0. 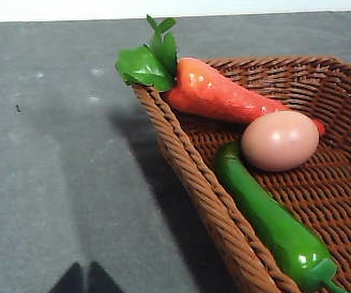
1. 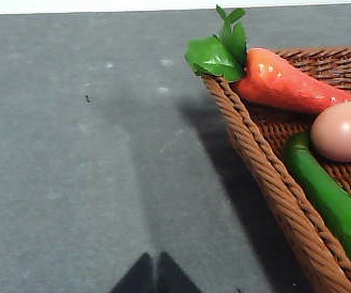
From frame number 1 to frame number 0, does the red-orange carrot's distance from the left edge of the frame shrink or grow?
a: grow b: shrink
b
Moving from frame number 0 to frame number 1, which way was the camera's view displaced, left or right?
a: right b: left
b
